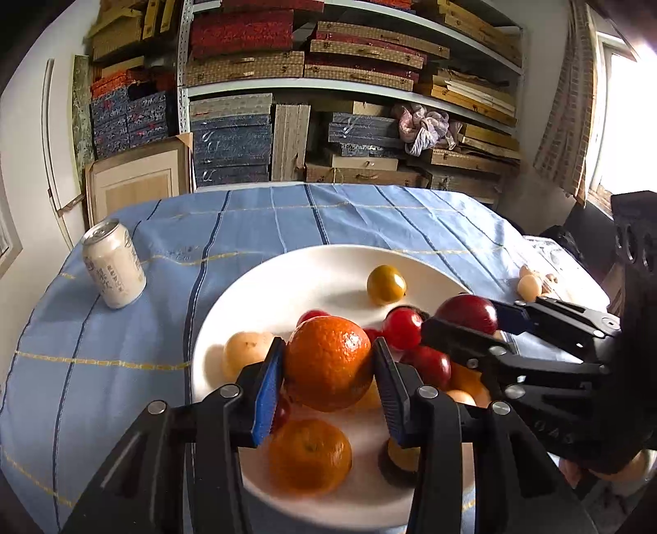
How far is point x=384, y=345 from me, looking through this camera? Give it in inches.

Approximately 4.3 in

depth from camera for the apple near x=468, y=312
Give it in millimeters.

Approximately 124 mm

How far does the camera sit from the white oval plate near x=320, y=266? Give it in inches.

Approximately 10.3 in

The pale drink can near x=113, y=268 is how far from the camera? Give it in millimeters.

Approximately 190 mm

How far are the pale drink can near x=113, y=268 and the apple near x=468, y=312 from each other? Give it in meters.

Approximately 0.310 m

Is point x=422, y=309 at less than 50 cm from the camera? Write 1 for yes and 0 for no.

1

